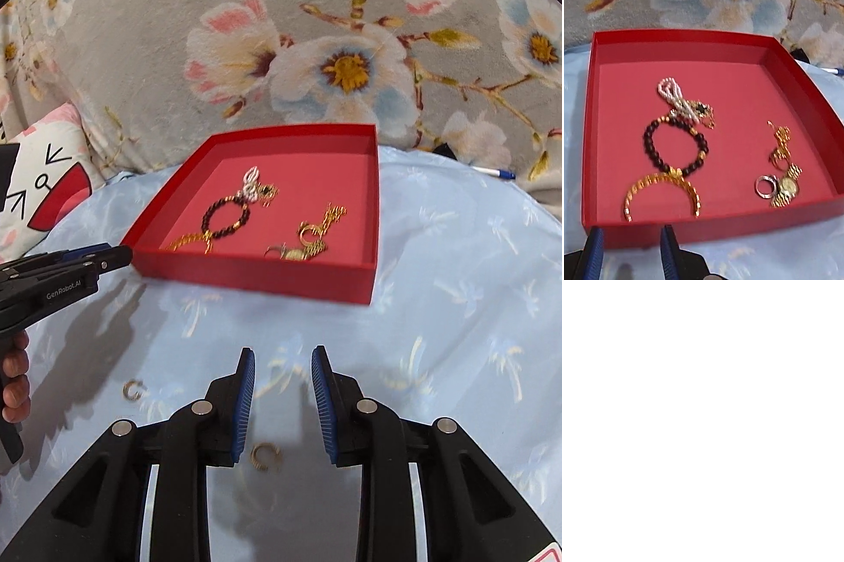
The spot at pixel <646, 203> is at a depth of 19.3 centimetres.
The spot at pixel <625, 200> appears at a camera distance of 18.9 centimetres.
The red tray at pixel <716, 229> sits 16.3 centimetres from the camera.
